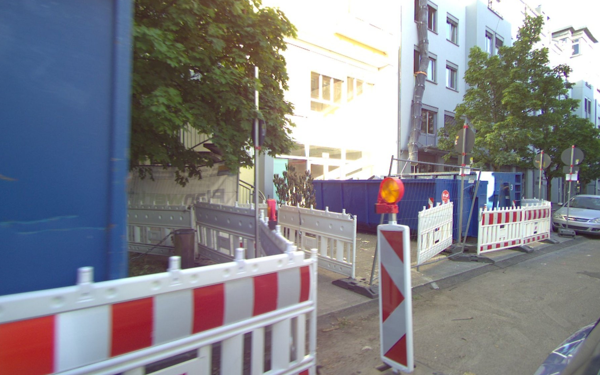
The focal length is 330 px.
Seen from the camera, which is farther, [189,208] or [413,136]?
[413,136]

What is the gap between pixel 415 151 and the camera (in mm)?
16474

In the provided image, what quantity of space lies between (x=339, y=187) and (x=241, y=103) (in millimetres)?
8099

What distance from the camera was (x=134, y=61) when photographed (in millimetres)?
1584

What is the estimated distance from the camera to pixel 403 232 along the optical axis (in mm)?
10488

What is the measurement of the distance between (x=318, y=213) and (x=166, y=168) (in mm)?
3407

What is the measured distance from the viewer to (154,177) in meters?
7.07

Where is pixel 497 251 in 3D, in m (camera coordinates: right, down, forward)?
(4.75, 1.49, 8.00)

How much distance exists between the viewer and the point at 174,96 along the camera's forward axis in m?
3.72

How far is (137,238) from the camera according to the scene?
271 inches

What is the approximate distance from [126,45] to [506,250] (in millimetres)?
9046

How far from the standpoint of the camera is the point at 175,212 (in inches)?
249

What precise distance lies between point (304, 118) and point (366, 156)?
5054 mm

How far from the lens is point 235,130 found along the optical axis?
5151mm

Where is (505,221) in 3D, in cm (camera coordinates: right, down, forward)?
(485, 78, 784)

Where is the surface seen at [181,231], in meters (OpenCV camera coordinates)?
(-2.01, 0.72, 5.55)

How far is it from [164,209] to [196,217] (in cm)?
87

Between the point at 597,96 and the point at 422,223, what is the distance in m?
54.3

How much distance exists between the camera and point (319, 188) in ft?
43.1

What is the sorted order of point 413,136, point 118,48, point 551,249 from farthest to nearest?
point 413,136 > point 551,249 > point 118,48

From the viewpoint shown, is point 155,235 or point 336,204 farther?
point 336,204

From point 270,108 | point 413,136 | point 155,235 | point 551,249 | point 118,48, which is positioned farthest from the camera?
point 413,136

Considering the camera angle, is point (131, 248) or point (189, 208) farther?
point (131, 248)
